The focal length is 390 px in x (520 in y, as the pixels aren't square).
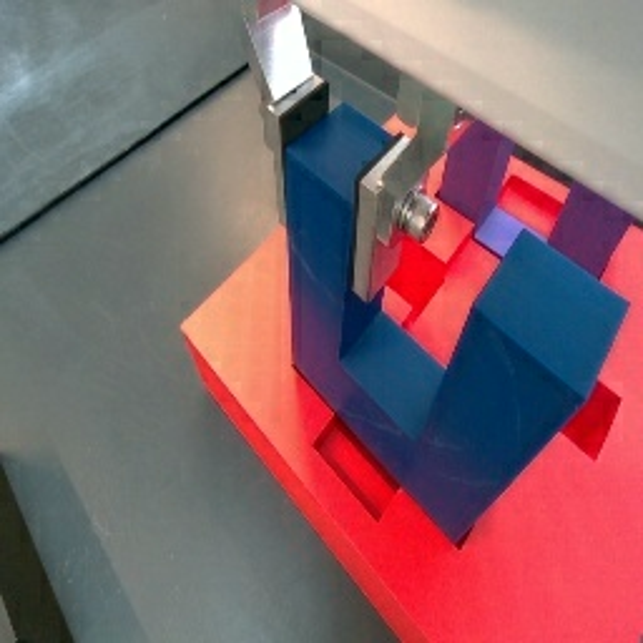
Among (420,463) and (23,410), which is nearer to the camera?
(420,463)

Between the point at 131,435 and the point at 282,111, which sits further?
the point at 131,435

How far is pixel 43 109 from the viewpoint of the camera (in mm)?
353

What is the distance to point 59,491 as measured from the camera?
0.242m

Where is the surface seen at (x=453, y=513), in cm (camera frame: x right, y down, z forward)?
(5.6, 5.9, 15.8)

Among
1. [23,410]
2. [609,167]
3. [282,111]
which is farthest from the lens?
[23,410]

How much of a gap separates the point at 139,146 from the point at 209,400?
0.789 ft

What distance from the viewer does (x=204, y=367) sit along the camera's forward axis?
0.755ft

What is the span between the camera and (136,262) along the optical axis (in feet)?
1.065

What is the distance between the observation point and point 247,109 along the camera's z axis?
0.415 meters

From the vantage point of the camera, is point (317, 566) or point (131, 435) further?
point (131, 435)

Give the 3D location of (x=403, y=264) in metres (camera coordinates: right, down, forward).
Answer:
(0.060, -0.029, 0.267)

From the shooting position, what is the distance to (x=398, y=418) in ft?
0.530

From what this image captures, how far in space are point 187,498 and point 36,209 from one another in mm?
259

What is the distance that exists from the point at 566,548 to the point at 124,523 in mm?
231

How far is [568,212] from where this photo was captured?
210 millimetres

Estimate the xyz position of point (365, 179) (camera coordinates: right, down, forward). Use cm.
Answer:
(1.5, -3.1, 11.3)

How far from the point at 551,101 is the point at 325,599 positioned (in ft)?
0.673

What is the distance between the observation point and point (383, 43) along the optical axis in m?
0.079

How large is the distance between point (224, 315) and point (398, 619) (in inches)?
5.81

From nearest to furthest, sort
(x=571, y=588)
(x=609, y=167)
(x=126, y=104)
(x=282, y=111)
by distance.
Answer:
(x=609, y=167) → (x=282, y=111) → (x=571, y=588) → (x=126, y=104)

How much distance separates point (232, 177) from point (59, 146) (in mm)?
160

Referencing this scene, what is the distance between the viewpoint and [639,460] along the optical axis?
0.592ft
